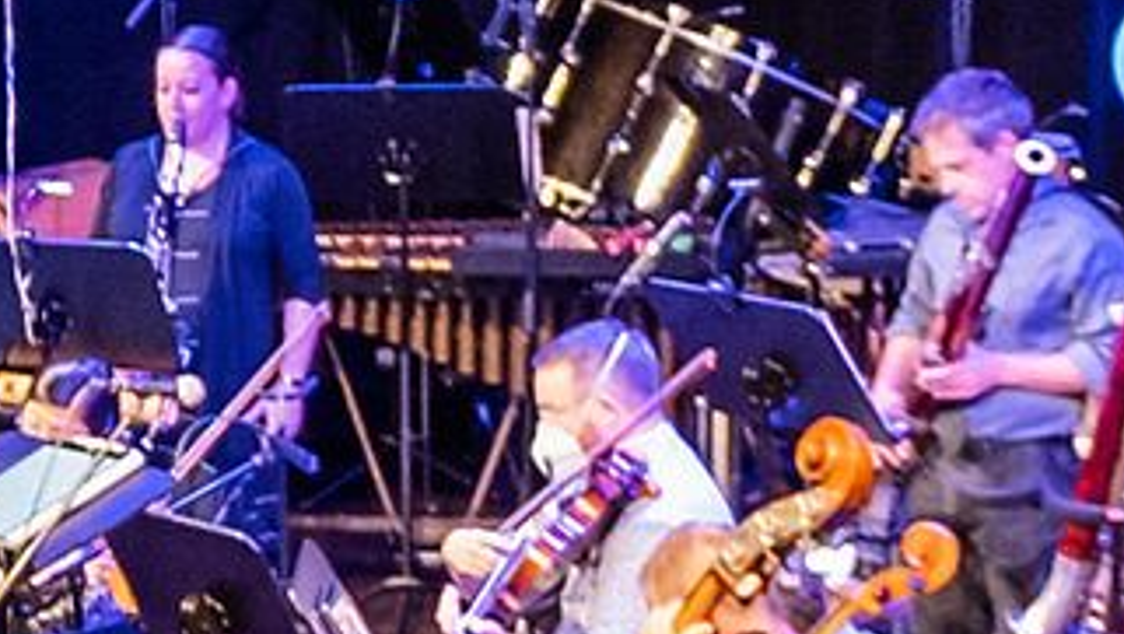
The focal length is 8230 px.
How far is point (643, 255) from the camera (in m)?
22.813
